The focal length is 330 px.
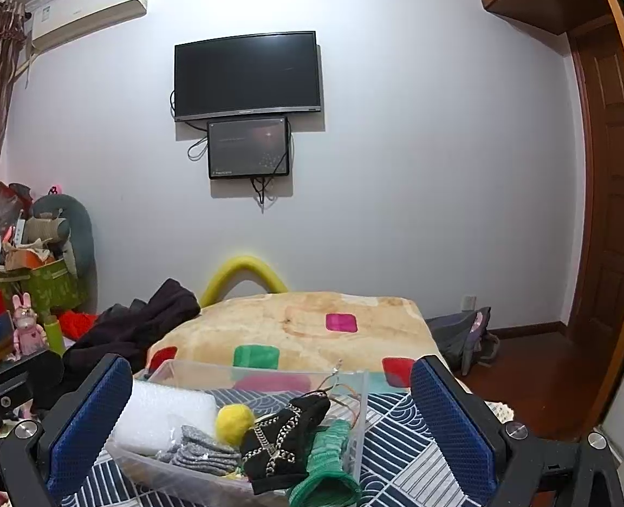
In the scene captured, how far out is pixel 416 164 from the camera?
5.330 ft

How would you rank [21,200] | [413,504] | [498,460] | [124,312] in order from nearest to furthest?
[498,460] → [413,504] → [124,312] → [21,200]

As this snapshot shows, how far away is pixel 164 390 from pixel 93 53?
206.1 cm

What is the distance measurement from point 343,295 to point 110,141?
4.910 feet

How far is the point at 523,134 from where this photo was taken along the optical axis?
159.5 centimetres

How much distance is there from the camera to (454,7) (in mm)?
1427

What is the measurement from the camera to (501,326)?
1.854 metres

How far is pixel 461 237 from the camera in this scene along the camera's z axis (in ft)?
5.631

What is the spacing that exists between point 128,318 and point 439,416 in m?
1.057

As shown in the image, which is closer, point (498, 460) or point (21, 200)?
point (498, 460)

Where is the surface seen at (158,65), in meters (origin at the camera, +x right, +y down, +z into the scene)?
(-0.785, -1.032, 1.461)

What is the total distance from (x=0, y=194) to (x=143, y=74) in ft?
3.713

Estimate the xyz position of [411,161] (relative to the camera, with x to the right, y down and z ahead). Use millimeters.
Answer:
(516, -470, 1621)

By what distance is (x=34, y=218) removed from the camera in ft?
4.715

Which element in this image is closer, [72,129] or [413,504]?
[413,504]

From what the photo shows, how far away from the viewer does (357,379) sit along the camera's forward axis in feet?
1.114

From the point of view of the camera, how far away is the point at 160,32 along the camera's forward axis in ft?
4.649
